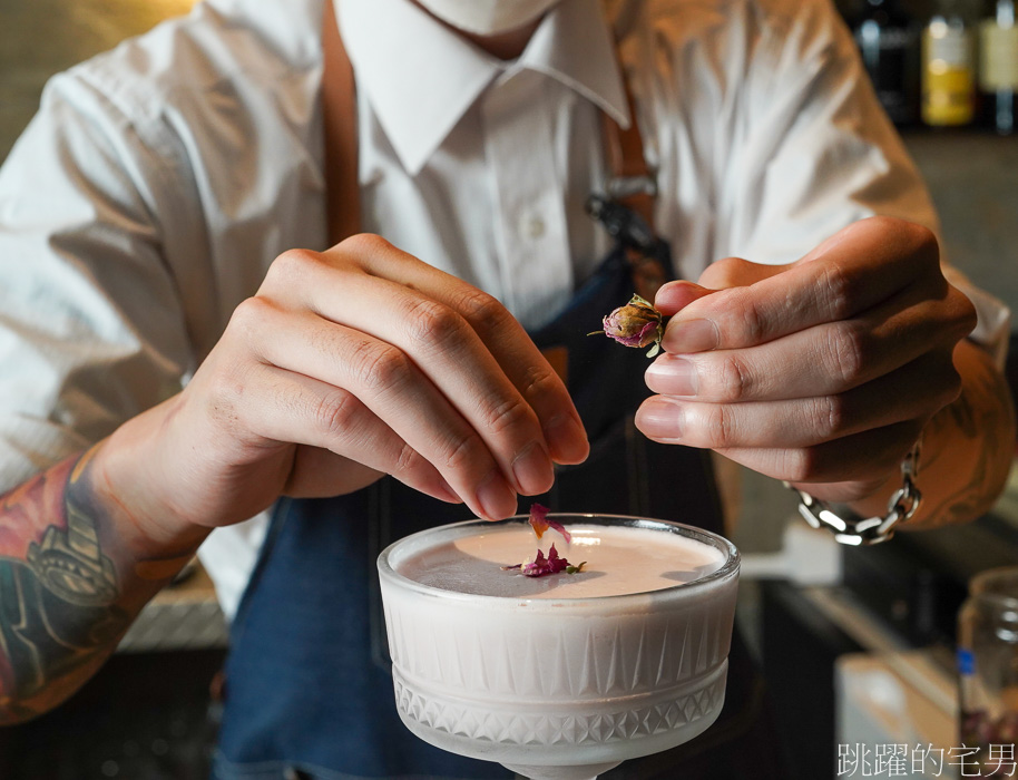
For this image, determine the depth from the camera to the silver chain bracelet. Looks like 20.0 in.
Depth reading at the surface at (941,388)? Roughly 19.9 in.
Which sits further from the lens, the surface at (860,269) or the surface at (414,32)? The surface at (414,32) lies farther out.
